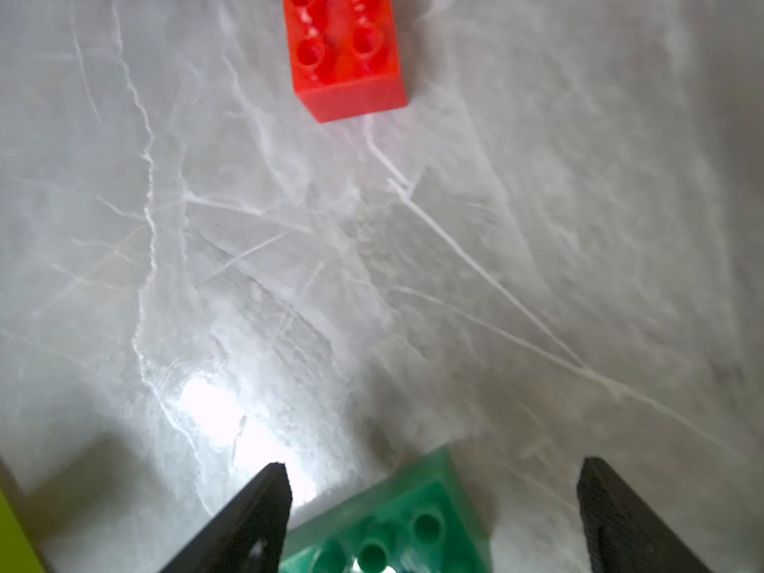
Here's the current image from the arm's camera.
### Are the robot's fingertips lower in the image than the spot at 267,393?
Yes.

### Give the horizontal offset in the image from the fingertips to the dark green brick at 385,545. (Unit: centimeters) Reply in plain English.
1.1cm to the left.

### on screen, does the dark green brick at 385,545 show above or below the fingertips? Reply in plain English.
In the picture, the dark green brick at 385,545 is below the fingertips.

